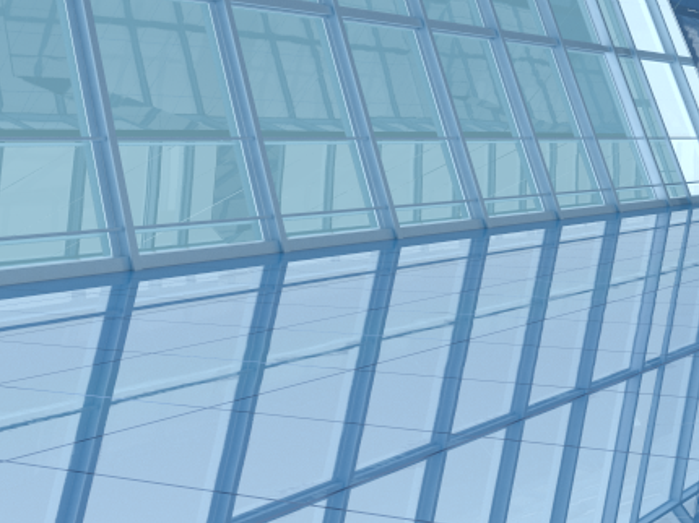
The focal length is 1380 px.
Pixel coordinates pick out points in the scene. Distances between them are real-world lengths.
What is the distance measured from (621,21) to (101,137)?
1268 cm

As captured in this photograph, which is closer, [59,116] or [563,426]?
[563,426]

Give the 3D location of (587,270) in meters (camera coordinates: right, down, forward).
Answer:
(1.67, 0.03, 10.52)

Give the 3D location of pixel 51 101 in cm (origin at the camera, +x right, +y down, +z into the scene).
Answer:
(-991, -492, 4722)

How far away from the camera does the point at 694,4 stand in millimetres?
22544

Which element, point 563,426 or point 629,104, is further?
point 629,104

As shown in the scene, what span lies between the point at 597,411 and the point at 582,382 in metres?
0.59

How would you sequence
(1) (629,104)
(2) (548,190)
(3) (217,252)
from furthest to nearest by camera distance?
(1) (629,104), (2) (548,190), (3) (217,252)

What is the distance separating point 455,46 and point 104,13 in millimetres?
13201

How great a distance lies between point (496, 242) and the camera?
1360 centimetres

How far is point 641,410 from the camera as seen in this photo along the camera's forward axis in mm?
5101

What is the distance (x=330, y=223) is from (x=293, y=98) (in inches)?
145

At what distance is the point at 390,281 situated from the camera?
9808 millimetres

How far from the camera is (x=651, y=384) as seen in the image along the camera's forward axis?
18.4 ft

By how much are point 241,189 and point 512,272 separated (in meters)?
32.1

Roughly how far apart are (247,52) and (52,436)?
38090 mm

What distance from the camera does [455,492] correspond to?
3.97 metres

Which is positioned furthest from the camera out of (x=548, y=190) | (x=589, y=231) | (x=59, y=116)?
(x=59, y=116)

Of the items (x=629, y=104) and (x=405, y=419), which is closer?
(x=405, y=419)

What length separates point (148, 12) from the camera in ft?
147

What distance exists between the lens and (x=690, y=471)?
4191mm

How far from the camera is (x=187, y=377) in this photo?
231 inches

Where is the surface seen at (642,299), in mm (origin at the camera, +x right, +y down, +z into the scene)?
(1650, 177, 8535)
